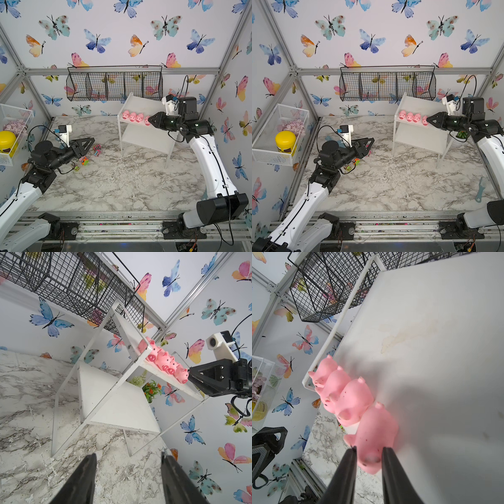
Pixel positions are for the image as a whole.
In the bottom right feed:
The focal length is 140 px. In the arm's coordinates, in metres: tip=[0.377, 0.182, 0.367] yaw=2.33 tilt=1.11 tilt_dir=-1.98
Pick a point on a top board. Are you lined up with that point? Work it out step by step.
Top board: at (446, 361)
Spot straight below the gripper: (366, 457)
Error right in the picture: about 0.060 m
Error up in the picture: about 0.062 m
Picture right, in the arm's axes = (cos(yaw), sin(yaw)) = (cos(2.33), sin(2.33)) = (-0.688, 0.725)
Picture up, in the arm's axes = (-sin(yaw), cos(yaw)) = (-0.725, -0.688)
Move = error right * picture right + error up * picture up = 0.060 * (-0.688, 0.725) + 0.062 * (-0.725, -0.688) = (-0.086, 0.001) m
Goal = tip + move = (0.377, 0.182) + (-0.086, 0.001) = (0.291, 0.183) m
Length of the move = sqrt((-0.086)^2 + 0.001^2) = 0.086 m
Lined up (within 0.02 m)? 0.086 >= 0.02, so no
